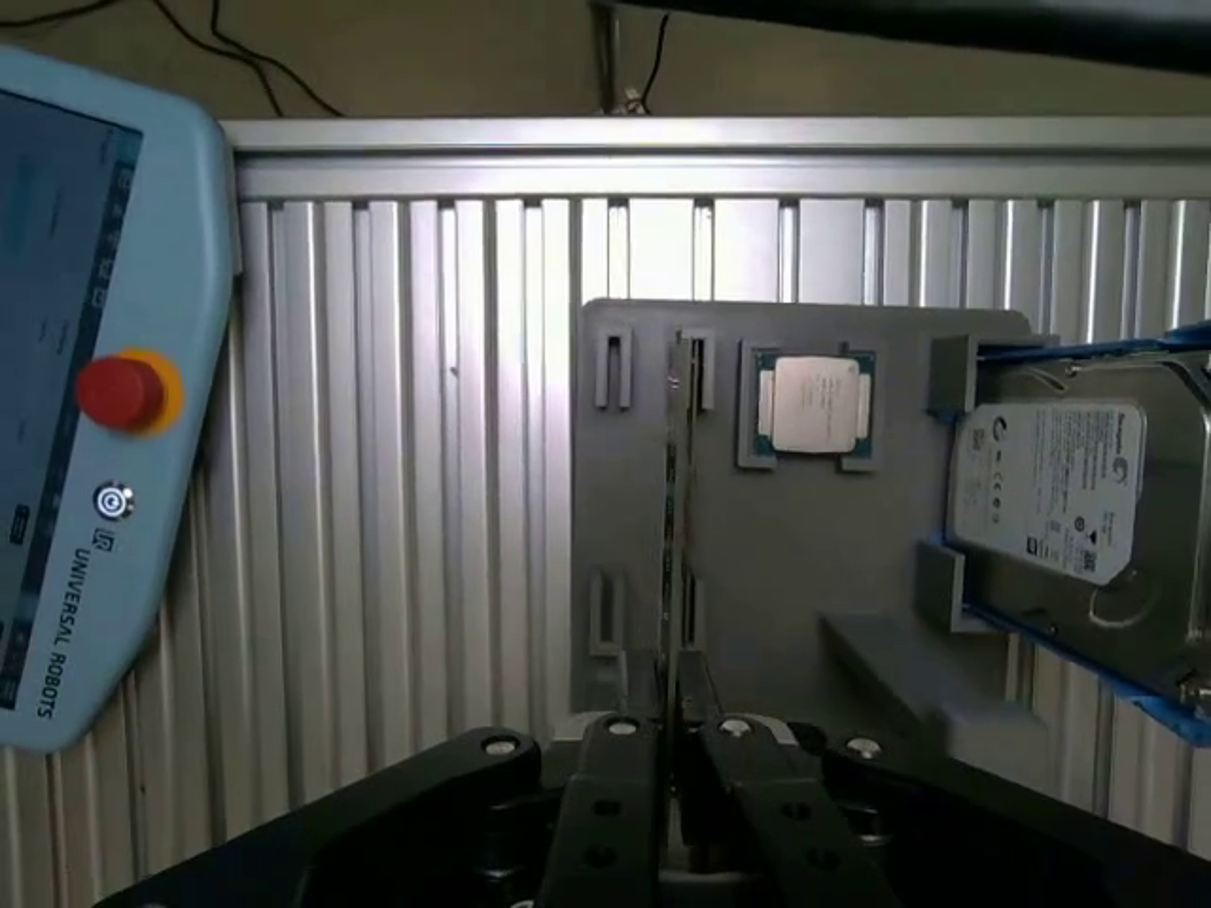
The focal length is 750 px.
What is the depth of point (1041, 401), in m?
0.270
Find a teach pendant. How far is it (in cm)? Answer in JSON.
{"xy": [93, 379], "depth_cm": 29.1}
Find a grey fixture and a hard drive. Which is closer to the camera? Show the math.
Grey fixture: at (759, 568), depth ≈ 34.8 cm
Hard drive: at (1070, 494), depth ≈ 25.4 cm
Depths: 25.4 < 34.8
Closer: hard drive
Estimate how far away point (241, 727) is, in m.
0.359
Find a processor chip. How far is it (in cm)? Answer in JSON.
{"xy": [816, 405], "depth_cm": 32.8}
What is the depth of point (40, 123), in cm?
30.3
